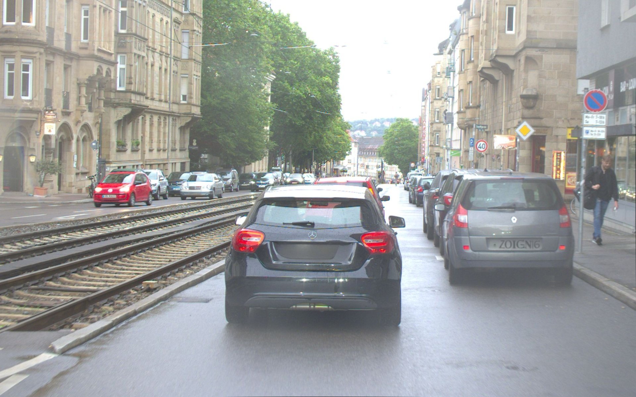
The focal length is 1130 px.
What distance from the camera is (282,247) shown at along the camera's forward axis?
10.7 m

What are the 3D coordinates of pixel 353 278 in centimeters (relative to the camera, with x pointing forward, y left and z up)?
(1059, -35, -78)

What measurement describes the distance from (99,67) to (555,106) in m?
24.6

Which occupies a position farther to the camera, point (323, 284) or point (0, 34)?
point (0, 34)

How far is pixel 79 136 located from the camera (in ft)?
199

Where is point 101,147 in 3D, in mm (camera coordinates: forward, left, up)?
(64947, 12239, 2675)

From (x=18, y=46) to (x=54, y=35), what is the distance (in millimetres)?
1863

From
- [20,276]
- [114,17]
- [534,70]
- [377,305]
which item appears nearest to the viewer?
[377,305]

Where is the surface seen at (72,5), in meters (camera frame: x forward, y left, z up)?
(57.68, 12.37, 9.56)

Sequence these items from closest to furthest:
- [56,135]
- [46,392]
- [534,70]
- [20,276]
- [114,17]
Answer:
[46,392], [20,276], [534,70], [56,135], [114,17]

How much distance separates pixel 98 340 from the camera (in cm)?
1020

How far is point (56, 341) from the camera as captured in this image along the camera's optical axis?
994cm

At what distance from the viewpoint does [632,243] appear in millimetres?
23283

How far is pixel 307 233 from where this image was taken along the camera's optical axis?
35.0 ft

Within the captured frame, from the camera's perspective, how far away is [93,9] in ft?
200

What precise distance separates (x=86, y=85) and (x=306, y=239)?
52099 mm

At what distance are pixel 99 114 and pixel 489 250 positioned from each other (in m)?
50.7

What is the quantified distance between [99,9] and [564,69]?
25229 mm

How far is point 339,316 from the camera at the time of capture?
1072 cm

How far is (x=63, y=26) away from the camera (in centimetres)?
5683

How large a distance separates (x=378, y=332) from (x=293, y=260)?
1.04m

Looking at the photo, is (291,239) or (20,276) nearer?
(291,239)

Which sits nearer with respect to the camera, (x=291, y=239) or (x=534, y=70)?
(x=291, y=239)
